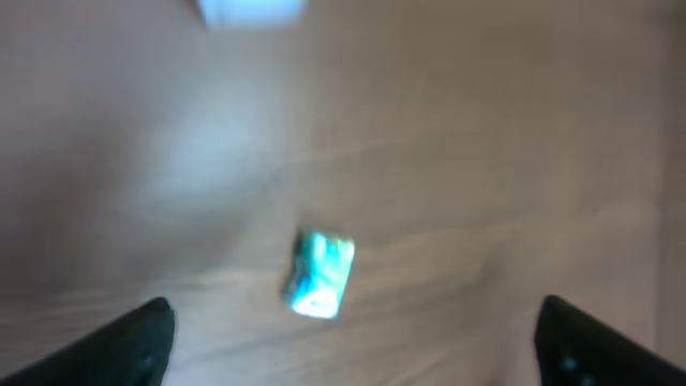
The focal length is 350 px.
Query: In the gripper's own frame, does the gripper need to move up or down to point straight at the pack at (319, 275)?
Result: Move the gripper down.
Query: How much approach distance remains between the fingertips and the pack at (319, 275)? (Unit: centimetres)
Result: Approx. 18.2 cm.
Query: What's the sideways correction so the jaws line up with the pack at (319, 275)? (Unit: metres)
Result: 0.022 m to the left or so.
